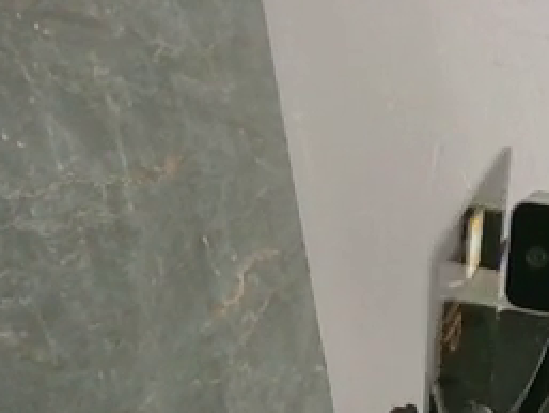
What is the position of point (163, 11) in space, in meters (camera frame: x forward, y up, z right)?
(0.623, 0.131, -0.072)

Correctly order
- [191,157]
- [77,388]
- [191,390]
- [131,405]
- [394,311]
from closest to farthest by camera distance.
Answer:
1. [77,388]
2. [131,405]
3. [191,390]
4. [191,157]
5. [394,311]

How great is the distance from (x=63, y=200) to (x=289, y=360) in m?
0.30

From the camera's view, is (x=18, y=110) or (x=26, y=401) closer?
(x=26, y=401)

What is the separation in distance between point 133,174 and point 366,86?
1.263 feet

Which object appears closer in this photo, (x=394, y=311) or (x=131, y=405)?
(x=131, y=405)

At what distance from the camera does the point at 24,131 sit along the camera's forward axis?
42.7cm

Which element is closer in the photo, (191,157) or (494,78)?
(191,157)

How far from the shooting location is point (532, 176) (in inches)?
30.73

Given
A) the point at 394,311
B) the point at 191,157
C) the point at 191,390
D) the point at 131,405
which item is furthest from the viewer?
the point at 394,311

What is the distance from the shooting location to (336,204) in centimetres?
83.7

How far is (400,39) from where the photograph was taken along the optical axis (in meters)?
0.85

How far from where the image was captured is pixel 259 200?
28.39 inches

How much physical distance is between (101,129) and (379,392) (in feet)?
1.35

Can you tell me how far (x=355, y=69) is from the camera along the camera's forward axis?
85.9 cm

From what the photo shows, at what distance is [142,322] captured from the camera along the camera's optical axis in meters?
0.48

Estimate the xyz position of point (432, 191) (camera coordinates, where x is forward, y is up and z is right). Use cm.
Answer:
(80.9, 1.6, 15.2)

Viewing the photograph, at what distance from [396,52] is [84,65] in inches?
16.51

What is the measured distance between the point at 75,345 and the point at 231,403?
0.573ft

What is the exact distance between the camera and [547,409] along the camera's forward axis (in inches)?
8.83

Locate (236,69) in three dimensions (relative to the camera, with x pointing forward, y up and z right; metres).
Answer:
(0.747, 0.113, -0.029)

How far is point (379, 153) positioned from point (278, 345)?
9.65 inches

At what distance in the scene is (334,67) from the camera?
0.87 meters
